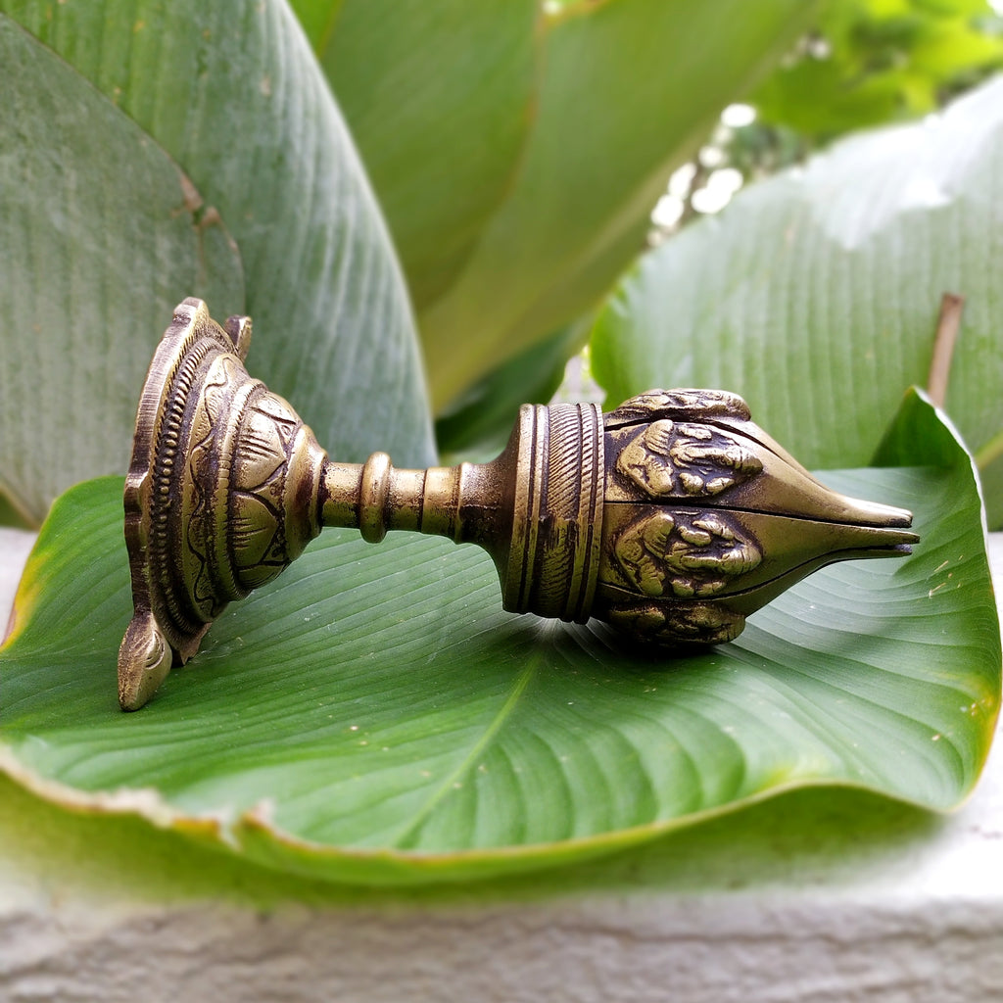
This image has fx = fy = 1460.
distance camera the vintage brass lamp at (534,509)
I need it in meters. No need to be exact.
0.27m
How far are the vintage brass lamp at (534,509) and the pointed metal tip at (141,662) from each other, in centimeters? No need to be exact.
8cm
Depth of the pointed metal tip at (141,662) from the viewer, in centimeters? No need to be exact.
27cm
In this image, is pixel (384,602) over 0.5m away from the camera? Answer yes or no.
no
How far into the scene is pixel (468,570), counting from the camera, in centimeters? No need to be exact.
33cm
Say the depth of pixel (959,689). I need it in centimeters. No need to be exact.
27cm
